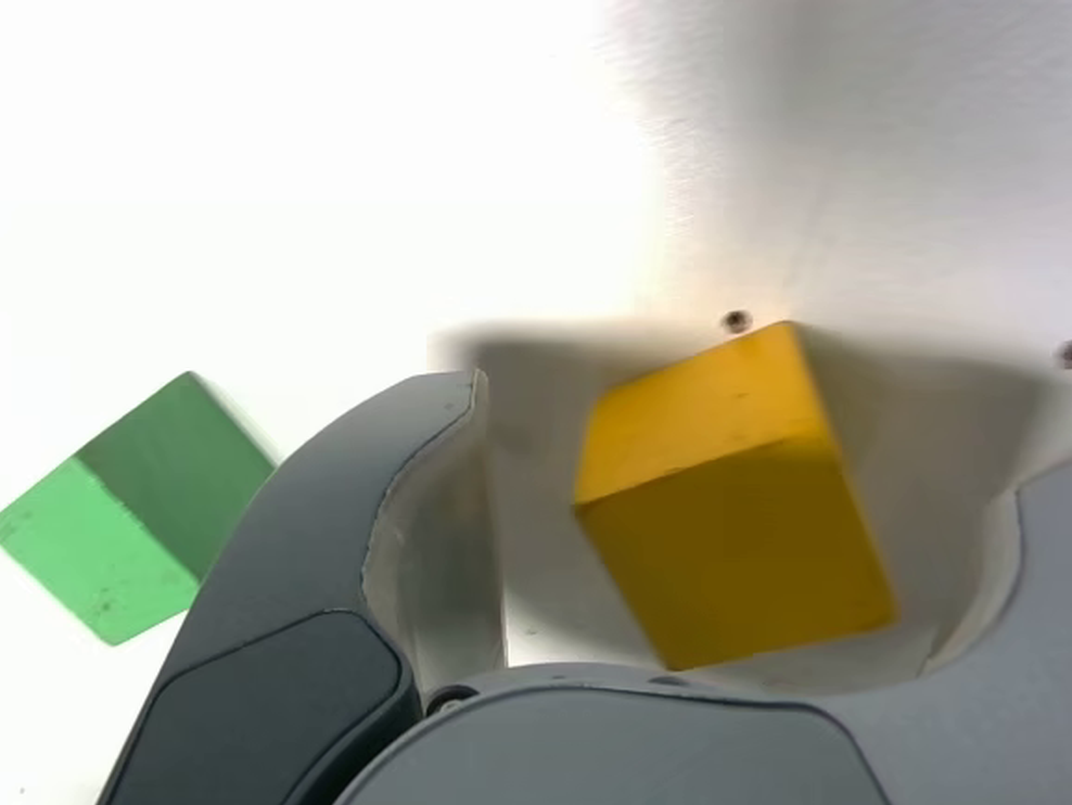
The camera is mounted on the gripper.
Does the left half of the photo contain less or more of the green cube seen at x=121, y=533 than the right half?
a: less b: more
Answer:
b
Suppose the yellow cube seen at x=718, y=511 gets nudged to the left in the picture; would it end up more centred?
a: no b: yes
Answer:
b
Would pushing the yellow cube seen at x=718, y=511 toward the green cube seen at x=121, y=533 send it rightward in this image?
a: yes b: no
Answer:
b
